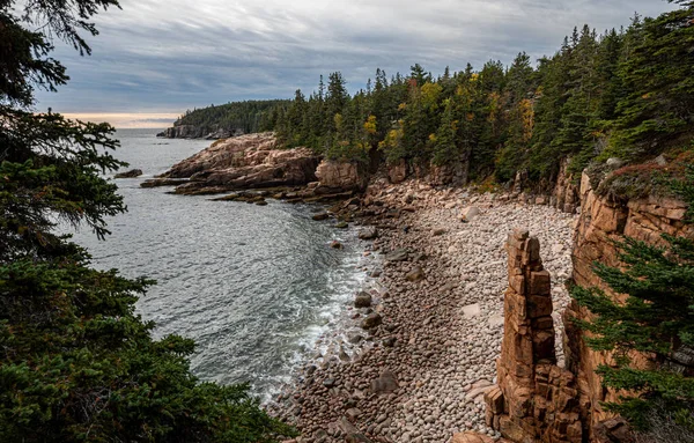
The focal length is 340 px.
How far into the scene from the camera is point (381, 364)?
59.3 ft

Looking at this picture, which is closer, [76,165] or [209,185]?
[76,165]

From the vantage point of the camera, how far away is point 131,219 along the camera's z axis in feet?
148

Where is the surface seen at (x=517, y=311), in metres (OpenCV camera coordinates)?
(6.14, 3.25, 12.30)

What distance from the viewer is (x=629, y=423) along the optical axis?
23.9ft

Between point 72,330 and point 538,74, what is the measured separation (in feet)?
210

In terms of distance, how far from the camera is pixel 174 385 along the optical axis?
4.27 metres

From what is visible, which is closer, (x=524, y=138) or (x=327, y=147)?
(x=524, y=138)

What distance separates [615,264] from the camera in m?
11.3

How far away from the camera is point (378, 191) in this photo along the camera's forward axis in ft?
174

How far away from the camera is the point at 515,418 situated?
1196 centimetres

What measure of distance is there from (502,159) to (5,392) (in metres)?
45.4

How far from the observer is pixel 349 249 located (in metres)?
35.0

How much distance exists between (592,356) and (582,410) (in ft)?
5.66

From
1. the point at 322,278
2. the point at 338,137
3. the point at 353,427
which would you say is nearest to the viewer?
the point at 353,427

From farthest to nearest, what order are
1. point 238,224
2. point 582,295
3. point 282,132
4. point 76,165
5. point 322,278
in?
point 282,132 → point 238,224 → point 322,278 → point 582,295 → point 76,165

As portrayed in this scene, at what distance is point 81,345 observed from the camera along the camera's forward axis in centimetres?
427

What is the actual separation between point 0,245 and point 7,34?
3.33 metres

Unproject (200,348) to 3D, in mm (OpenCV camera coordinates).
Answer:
(-8679, 7547, 20266)

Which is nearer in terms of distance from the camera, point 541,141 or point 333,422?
point 333,422

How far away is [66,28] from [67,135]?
7.22 feet

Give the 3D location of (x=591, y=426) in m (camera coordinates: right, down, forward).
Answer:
(7.63, 6.39, 10.66)

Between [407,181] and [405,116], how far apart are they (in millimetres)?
14111
